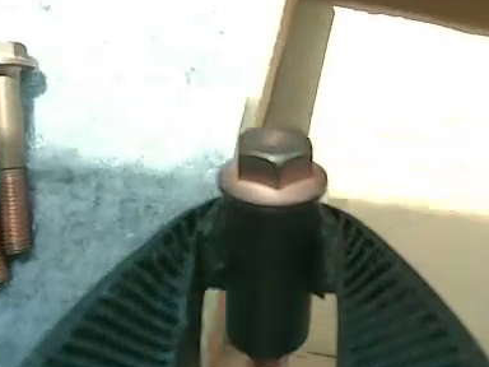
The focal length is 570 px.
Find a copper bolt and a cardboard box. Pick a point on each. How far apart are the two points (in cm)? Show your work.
Copper bolt: pixel (1, 59), depth: about 20.0 cm
Cardboard box: pixel (485, 75), depth: about 22.5 cm
Difference in the image plane: about 17.6 cm
Depth difference = 22.5 - 20.0 = 2.5 cm
Straight-line distance = sqrt(difference in the image plane^2 + depth difference^2) = sqrt(17.6^2 + 2.5^2) = 17.8 cm
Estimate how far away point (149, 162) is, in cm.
21.3
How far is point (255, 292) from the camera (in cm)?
11.2
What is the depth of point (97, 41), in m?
0.220
